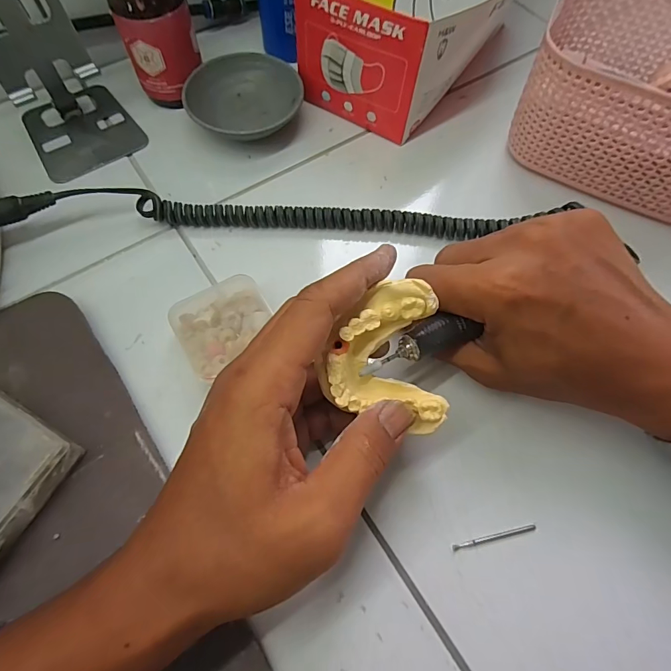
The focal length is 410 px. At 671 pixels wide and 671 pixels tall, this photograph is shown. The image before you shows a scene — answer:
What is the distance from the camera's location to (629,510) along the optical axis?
227 millimetres

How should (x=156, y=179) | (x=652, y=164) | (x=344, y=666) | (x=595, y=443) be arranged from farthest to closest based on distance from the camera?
(x=156, y=179), (x=652, y=164), (x=595, y=443), (x=344, y=666)

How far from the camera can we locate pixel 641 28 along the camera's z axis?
0.30m

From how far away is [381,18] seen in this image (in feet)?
0.84

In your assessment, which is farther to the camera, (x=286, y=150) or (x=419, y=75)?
(x=286, y=150)

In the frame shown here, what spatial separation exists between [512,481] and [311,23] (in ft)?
1.06

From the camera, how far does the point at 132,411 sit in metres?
0.23

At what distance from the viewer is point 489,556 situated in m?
0.21

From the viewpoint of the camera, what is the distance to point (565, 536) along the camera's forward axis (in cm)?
22.0

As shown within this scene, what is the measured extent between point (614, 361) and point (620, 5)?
279mm

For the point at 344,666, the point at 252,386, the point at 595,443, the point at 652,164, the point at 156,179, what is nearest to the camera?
the point at 252,386

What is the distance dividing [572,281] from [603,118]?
0.14m

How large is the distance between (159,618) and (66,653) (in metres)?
0.03

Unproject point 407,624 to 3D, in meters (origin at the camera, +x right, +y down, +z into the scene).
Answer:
(0.034, 0.139, 0.201)

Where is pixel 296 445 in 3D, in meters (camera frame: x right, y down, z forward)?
(-0.017, 0.045, 0.170)

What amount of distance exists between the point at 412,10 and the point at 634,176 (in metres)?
0.21

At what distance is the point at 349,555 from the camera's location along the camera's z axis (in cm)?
21.1

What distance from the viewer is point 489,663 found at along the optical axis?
0.20 meters

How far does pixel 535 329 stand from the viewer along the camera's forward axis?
0.19 m

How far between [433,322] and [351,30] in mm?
209

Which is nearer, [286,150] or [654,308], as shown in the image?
[654,308]

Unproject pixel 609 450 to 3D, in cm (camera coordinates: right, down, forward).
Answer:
(15.1, 6.3, 23.4)
